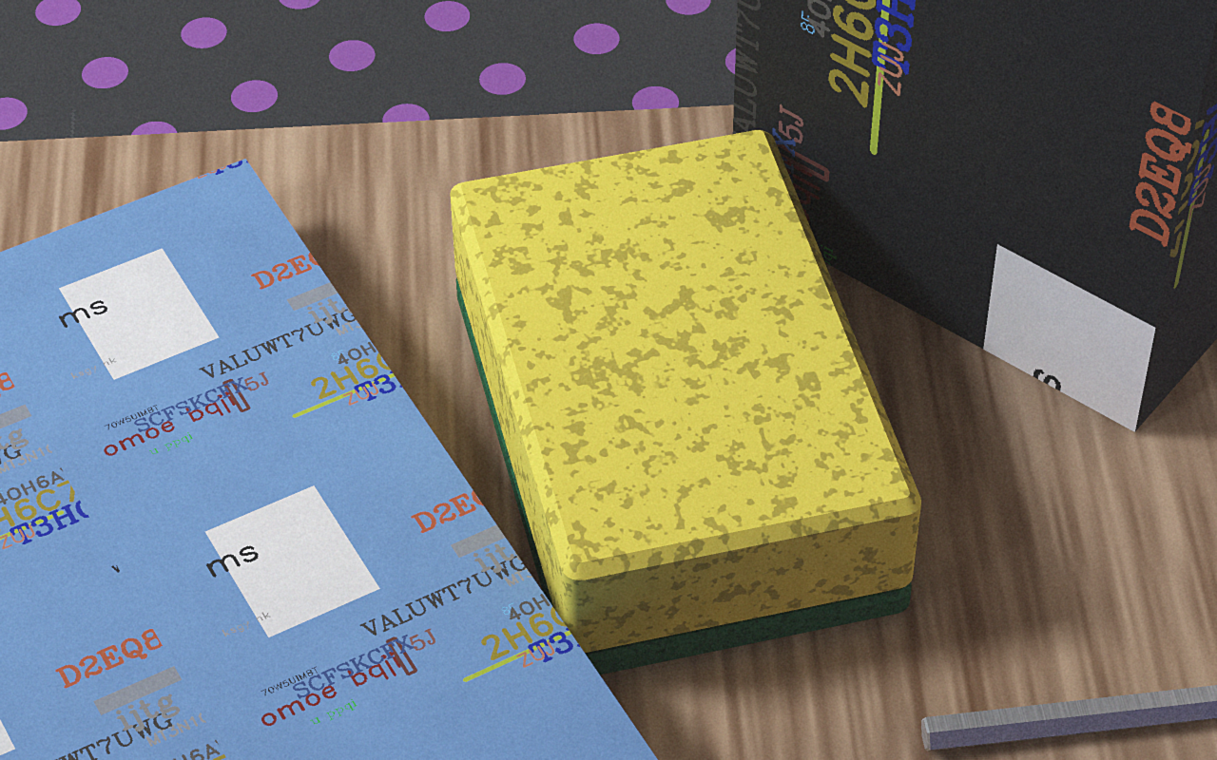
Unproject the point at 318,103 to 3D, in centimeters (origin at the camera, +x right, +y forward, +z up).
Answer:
(-5.7, 58.1, 5.5)

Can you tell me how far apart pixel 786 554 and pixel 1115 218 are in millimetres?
79

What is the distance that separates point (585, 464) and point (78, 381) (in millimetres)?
94

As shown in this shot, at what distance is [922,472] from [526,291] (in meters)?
0.077

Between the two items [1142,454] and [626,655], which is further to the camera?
[1142,454]

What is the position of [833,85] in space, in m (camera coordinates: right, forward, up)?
(0.039, 0.514, 0.052)

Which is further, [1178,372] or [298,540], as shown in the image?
[1178,372]

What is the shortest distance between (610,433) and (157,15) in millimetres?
169

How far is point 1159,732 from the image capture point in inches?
18.85

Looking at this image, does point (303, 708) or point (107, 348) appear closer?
point (303, 708)

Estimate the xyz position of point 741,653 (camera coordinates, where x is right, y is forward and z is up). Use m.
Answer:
(0.022, 0.490, -0.045)

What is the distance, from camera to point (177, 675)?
18.42 inches

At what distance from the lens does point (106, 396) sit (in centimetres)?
50.7

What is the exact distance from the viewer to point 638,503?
473 mm

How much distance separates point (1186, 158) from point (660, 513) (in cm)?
10.1

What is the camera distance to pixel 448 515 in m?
0.489

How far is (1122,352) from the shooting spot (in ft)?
1.669

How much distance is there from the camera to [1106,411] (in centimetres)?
52.1

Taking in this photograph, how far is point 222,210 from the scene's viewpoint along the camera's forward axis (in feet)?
1.759

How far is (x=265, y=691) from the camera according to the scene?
46.6 cm

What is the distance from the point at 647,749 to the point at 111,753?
8.3 cm
